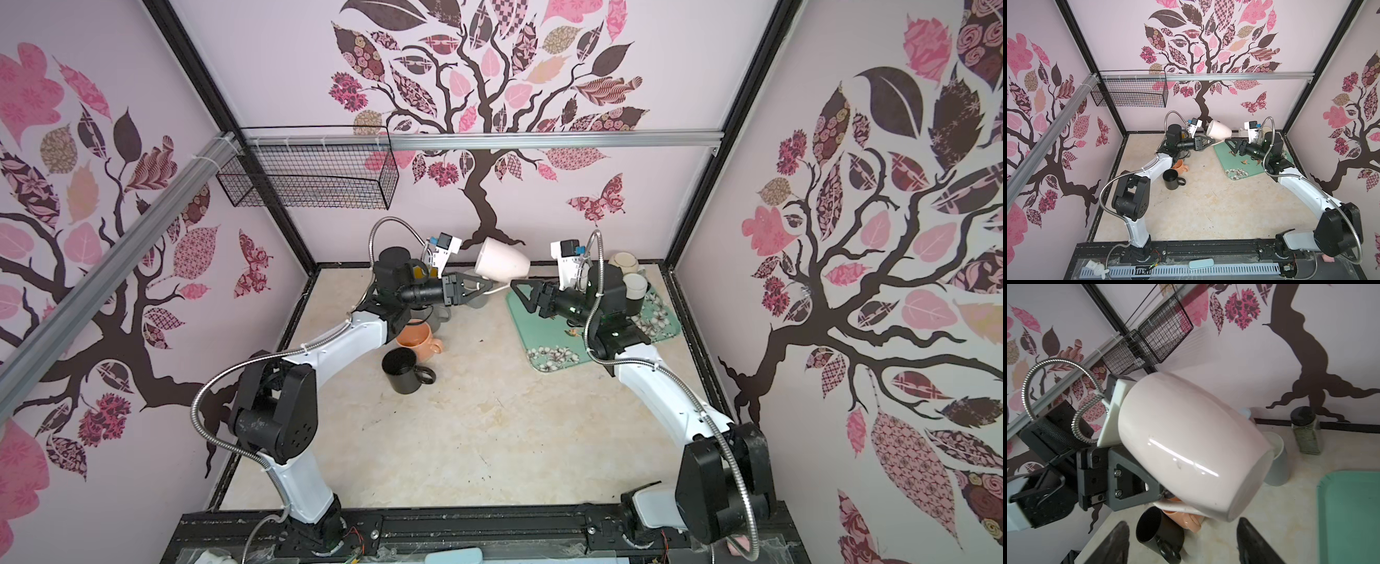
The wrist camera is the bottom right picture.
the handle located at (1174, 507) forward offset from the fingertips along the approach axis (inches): 1.9
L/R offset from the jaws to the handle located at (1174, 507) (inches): 0.2 to the left
